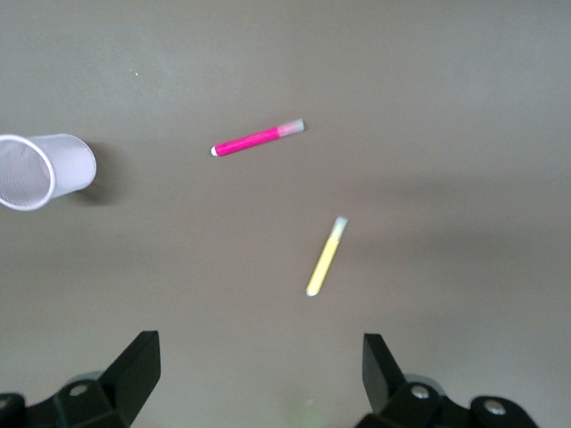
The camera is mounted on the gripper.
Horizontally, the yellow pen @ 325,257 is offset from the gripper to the right.
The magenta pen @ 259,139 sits 48.4 cm from the camera.
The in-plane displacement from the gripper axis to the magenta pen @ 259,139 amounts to 2.6 cm to the left and 12.8 cm up.
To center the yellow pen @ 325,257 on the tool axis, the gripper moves 7.1 cm to the right and 4.6 cm down.
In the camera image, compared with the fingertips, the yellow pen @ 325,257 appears higher.
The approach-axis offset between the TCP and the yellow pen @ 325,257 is 35.9 cm.
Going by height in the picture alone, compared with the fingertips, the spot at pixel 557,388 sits lower.
